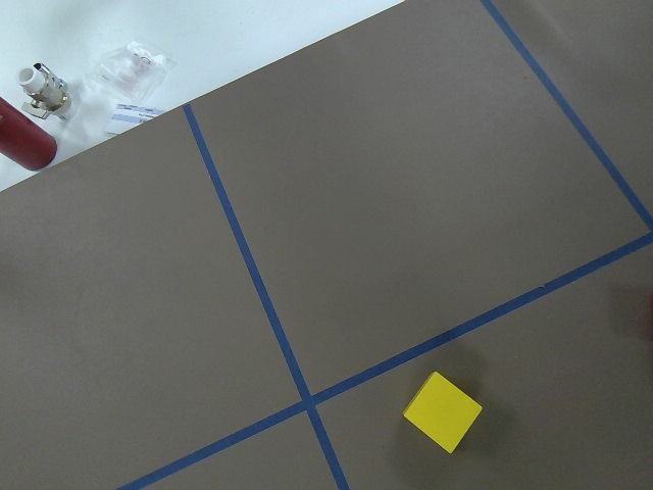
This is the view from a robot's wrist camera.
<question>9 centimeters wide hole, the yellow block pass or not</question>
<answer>yes</answer>
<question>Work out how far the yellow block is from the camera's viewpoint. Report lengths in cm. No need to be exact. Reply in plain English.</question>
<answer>That's 42 centimeters.</answer>
